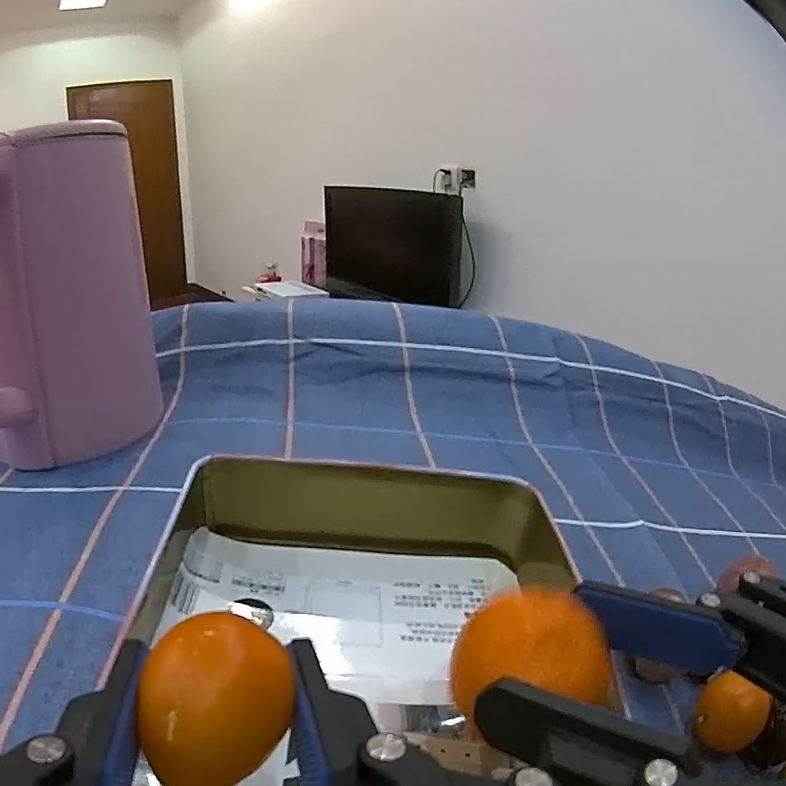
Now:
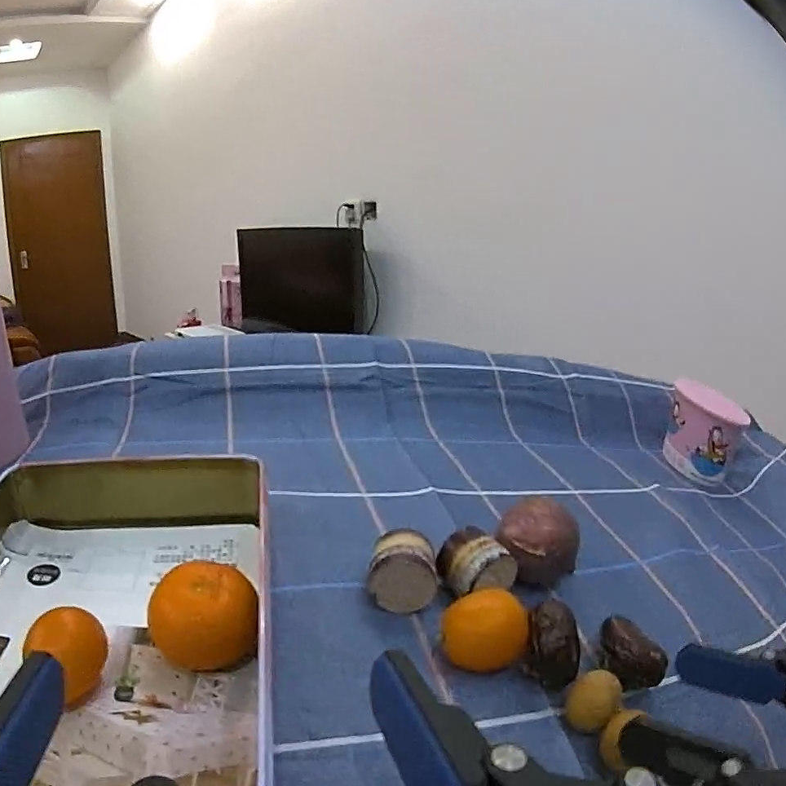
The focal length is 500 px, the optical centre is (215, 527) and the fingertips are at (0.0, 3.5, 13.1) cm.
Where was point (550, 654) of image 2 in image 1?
[781, 738]
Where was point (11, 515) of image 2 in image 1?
[193, 523]
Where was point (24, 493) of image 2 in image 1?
[212, 493]
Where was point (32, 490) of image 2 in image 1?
[220, 489]
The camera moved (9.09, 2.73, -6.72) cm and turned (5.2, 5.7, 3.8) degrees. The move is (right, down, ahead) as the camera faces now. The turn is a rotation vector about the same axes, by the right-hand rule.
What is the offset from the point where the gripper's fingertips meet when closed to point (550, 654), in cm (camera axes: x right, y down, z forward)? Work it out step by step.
In image 1: (781, 738)
Lens distortion: too large to triangulate
Estimated depth ≈ 16.5 cm
Right of the camera ≈ 13.7 cm
Down from the camera ≈ 5.1 cm
From the fingertips = (right, down, depth) - fingertips = (13.7, 5.1, 16.5) - (0.0, 3.5, 13.1) = (13.7, 1.6, 3.4) cm
If I closed now, would that point be between the fingertips? no
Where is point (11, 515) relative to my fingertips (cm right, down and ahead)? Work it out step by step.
In image 1: (193, 523)
Lens distortion: too large to triangulate
Estimated depth ≈ 28.2 cm
Right of the camera ≈ -12.2 cm
Down from the camera ≈ -0.7 cm
From the fingertips = (right, down, depth) - fingertips = (-12.2, -0.7, 28.2) - (0.0, 3.5, 13.1) = (-12.2, -4.2, 15.1) cm
If I closed now, would that point be between the fingertips? no
